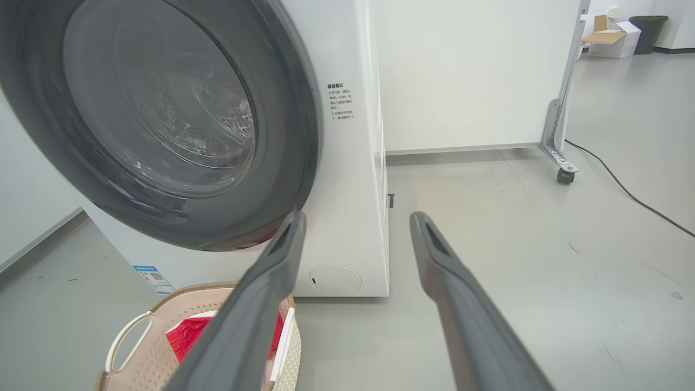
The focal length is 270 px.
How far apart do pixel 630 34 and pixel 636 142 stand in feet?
6.422

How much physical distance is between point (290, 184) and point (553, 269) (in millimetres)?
645

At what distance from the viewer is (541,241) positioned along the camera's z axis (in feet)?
2.289

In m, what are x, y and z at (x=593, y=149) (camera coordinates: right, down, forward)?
(0.996, -0.271, 1.032)

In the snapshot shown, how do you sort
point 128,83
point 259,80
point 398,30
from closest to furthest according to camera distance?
point 259,80, point 128,83, point 398,30

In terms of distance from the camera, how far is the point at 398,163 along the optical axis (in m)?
1.206

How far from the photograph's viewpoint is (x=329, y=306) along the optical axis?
25.08 inches

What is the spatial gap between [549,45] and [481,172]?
443mm

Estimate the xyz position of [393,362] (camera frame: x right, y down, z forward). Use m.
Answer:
(0.091, 0.284, 0.509)

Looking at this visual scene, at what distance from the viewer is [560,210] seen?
0.777 metres

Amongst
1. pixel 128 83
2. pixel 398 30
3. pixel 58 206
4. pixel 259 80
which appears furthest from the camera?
pixel 58 206

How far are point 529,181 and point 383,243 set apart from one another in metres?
0.720

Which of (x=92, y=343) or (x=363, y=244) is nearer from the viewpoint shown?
(x=363, y=244)

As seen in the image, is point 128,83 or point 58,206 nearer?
point 128,83

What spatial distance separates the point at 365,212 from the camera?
1.503 ft

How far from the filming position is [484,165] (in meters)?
1.058

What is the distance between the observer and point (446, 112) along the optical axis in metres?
0.961

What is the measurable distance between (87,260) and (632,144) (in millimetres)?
2184

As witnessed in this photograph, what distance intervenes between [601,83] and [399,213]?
1958 mm

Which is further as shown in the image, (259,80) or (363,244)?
(363,244)

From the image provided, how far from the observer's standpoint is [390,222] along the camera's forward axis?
0.864 metres

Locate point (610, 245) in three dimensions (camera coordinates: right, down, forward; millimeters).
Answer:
(668, 76, 644)

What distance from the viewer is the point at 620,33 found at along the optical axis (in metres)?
2.049
